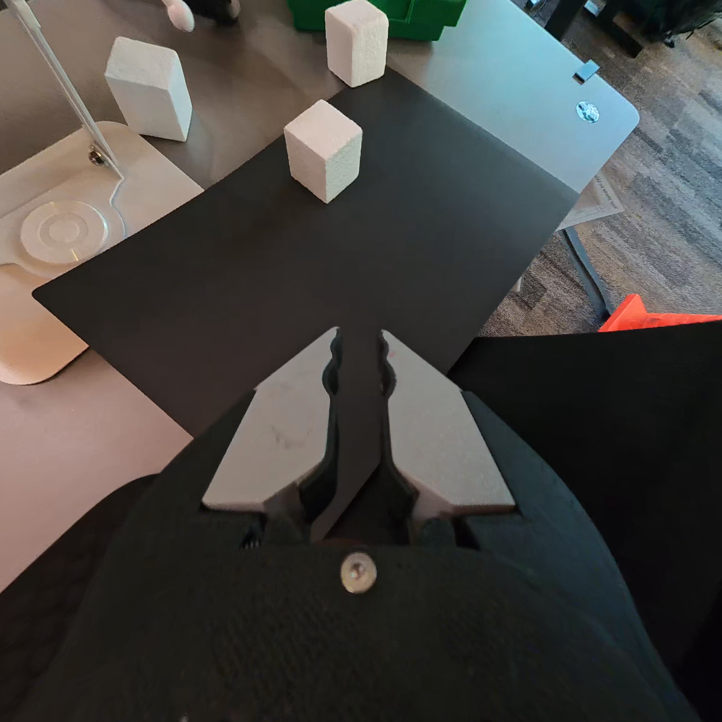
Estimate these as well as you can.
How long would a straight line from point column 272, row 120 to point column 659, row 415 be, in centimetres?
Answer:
41.6
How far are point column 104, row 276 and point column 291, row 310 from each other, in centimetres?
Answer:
15.1
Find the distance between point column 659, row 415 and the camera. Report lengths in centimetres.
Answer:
13.8
